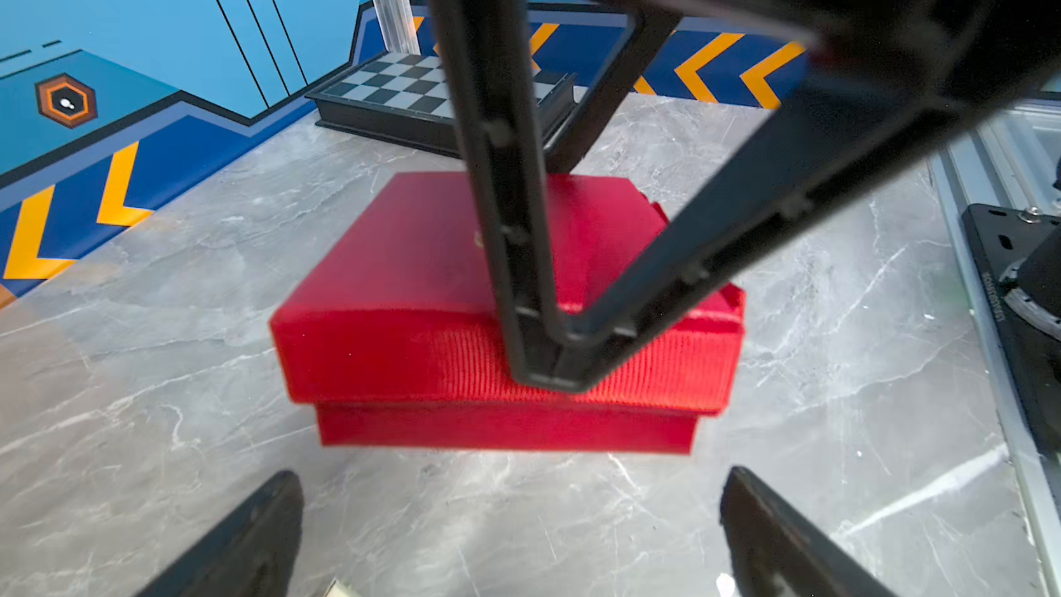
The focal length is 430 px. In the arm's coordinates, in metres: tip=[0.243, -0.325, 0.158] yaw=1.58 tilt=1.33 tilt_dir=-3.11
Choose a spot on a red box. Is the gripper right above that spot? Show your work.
Red box: at (384, 329)
Going straight down, the gripper lands at: (514, 490)
Gap right in the picture ≈ -0.020 m
Gap up in the picture ≈ 0.010 m
Picture right, in the arm's axes = (cos(yaw), sin(yaw)) = (cos(1.58), sin(1.58)) = (-0.009, 1.000)
Picture up, in the arm's axes = (-sin(yaw), cos(yaw)) = (-1.000, -0.009)
Move = gap right × picture right + gap up × picture up = -0.020 × (-0.009, 1.000) + 0.010 × (-1.000, -0.009) = (-0.010, -0.020) m
New position = tip + move = (0.243, -0.325) + (-0.010, -0.020) = (0.233, -0.345) m
Distance to move = √((-0.010)² + (-0.020)²) = 0.022 m
Lined up (within 0.02 m)? 0.022 ≥ 0.02, so no
